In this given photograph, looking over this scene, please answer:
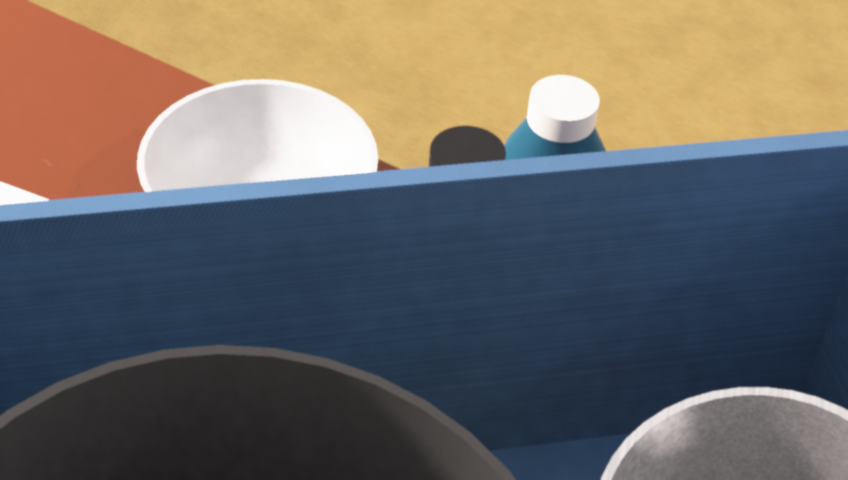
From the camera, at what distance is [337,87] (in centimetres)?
180.1

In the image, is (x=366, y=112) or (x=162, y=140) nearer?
(x=162, y=140)

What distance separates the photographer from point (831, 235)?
56.7cm

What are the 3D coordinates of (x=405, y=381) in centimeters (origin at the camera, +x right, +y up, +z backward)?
(-0.7, -5.7, -58.6)

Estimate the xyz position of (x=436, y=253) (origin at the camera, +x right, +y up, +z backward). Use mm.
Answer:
(5, -5, -533)

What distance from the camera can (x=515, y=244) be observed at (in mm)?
538

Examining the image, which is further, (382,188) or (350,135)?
(350,135)

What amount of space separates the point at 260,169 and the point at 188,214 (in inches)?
9.91

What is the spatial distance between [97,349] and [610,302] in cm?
19.9

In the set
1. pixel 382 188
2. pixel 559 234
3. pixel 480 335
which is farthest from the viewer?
pixel 480 335

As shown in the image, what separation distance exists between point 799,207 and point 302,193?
193 millimetres

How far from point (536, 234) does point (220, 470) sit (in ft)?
0.54

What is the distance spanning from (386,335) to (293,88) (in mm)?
225

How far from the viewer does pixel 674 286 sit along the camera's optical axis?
0.57m

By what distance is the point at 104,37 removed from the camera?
821mm

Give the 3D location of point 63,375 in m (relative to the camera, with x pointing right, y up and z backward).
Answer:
(-0.136, -0.051, -0.545)

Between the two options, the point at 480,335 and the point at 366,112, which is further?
the point at 366,112

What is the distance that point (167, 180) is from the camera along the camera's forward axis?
722mm

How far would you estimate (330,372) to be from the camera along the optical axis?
0.39 m

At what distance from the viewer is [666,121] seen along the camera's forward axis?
178.7 centimetres

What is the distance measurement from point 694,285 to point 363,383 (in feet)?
0.72

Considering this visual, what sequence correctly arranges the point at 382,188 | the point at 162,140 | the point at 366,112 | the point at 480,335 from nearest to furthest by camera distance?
the point at 382,188
the point at 480,335
the point at 162,140
the point at 366,112

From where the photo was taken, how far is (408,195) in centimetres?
50.9
